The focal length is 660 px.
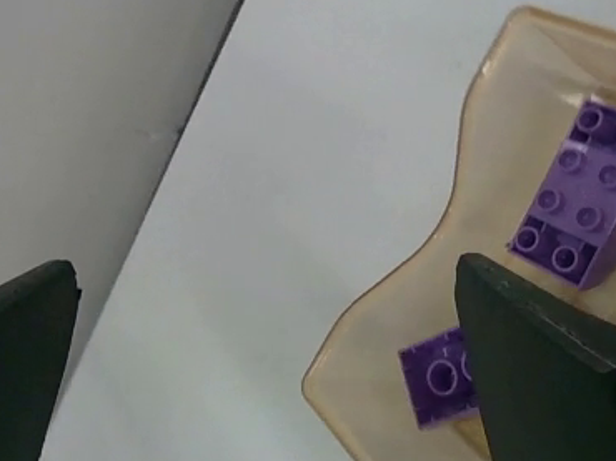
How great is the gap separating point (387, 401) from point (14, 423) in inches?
6.75

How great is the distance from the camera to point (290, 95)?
0.395m

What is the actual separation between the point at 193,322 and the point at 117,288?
0.109 meters

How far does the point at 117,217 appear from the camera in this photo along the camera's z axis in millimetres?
583

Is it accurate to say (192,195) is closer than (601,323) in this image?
No

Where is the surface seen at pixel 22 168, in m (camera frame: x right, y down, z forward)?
(-0.226, -0.049, 0.510)

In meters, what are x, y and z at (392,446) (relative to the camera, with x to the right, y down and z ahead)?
(0.029, 0.076, 0.238)

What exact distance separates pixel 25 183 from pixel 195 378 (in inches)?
9.12

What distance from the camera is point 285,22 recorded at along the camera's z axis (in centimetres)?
41.4

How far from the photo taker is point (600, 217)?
0.221 metres

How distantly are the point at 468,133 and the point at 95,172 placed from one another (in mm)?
399

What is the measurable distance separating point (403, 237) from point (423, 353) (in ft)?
0.225

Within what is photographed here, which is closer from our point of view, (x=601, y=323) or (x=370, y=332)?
(x=601, y=323)

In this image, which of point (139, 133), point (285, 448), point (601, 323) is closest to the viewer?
point (601, 323)

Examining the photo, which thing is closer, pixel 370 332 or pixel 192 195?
pixel 370 332

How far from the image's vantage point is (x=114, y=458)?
45.4 centimetres

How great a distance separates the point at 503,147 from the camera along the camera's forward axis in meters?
0.244

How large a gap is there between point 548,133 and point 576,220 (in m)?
0.049

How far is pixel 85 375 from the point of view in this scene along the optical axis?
50.5 cm

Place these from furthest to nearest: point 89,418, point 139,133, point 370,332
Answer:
point 139,133 → point 89,418 → point 370,332

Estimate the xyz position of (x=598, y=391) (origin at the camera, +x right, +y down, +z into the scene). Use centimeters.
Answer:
(3.6, 2.0, 8.4)

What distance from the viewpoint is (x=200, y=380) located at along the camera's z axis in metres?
0.402

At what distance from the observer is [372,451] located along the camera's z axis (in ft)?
0.754
